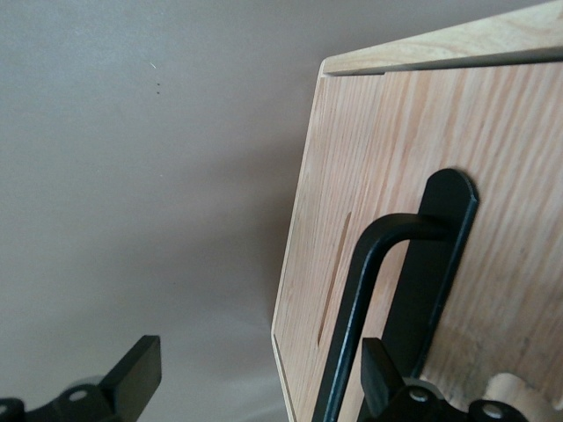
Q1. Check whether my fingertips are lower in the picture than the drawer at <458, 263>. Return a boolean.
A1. True.

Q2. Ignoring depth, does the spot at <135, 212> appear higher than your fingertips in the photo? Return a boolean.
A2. True.

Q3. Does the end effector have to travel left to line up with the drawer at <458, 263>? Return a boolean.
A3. False

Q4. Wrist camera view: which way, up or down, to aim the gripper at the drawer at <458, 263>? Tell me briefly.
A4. Up in the wrist-cam view.

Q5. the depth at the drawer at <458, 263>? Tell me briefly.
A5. That's 13 centimetres.

